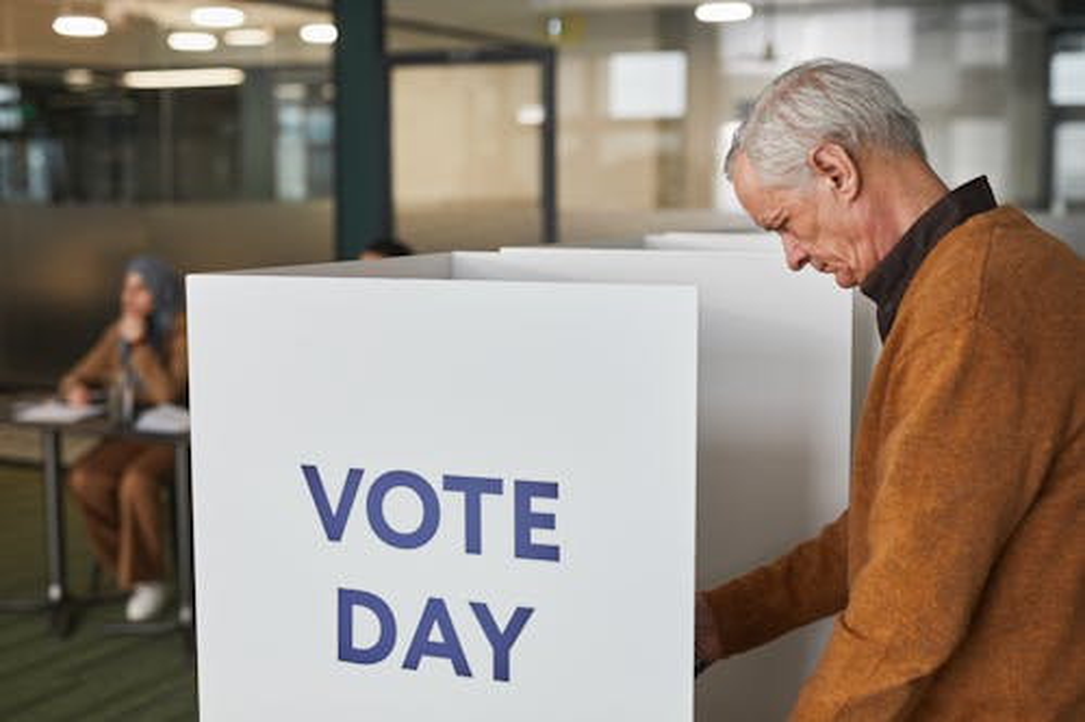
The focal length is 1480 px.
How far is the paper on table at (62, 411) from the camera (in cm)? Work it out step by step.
Edge pixels: (14, 411), (101, 411)
Physical size ~ 30.0 cm
Size in pixels = 101 - 14 = 87 px
Depth = focal length * physical size / size in pixels = 1480 * 30.0 / 87 = 510.3 cm
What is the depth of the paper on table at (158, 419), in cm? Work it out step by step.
Edge pixels: (135, 421), (190, 421)
Physical size ~ 17.9 cm
Size in pixels = 190 - 135 = 55 px
Depth = focal length * physical size / size in pixels = 1480 * 17.9 / 55 = 481.7 cm
